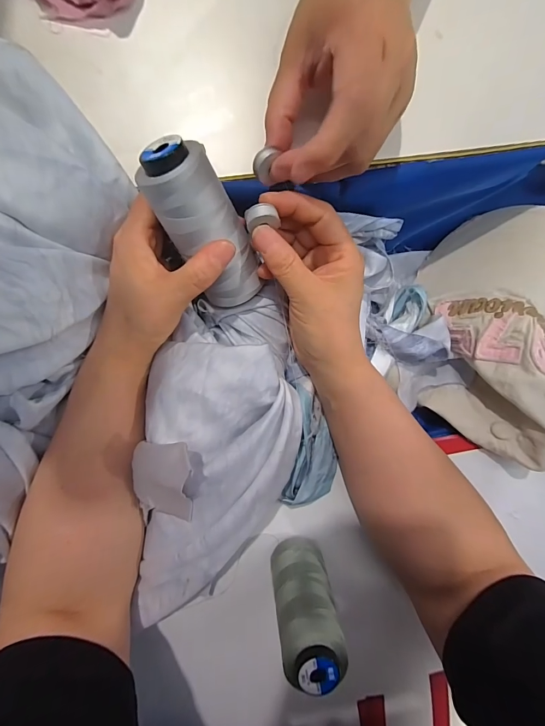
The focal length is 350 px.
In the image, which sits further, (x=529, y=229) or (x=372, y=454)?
(x=529, y=229)

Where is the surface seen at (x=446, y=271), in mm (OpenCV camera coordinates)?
(166, -87, 334)

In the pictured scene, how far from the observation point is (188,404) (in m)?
0.240

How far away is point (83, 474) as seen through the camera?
24.0 cm

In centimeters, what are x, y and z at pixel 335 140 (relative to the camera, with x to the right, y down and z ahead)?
(3.0, -10.7, 16.8)

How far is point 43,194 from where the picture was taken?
0.211m

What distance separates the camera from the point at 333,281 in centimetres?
23.3

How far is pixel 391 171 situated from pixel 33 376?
0.950 feet

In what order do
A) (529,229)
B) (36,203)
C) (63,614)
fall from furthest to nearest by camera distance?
(529,229), (63,614), (36,203)

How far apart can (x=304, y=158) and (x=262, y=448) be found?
178 millimetres

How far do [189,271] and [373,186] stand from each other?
148mm

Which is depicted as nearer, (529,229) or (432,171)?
(432,171)

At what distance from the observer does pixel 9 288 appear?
214mm

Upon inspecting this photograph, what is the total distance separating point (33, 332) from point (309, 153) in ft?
0.642

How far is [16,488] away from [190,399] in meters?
0.141

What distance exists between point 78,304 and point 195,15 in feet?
0.696

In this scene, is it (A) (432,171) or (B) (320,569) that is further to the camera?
(B) (320,569)

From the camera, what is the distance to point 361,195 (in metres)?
0.255

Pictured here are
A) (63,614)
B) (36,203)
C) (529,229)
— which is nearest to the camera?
(36,203)

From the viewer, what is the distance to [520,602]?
22.4 cm

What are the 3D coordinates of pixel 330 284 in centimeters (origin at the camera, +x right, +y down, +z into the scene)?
(3.9, -5.2, 23.2)

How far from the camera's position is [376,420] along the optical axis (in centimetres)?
24.8

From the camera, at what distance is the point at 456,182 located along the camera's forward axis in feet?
0.885
